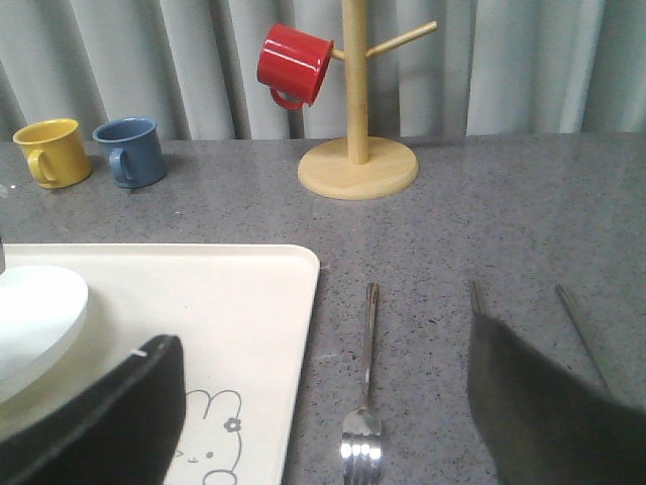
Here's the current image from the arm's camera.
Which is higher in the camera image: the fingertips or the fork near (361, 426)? the fingertips
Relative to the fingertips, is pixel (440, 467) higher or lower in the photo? lower
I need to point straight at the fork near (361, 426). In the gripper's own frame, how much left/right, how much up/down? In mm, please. right 23 mm, then down 163 mm
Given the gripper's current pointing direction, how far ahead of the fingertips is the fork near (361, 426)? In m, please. 0.162 m
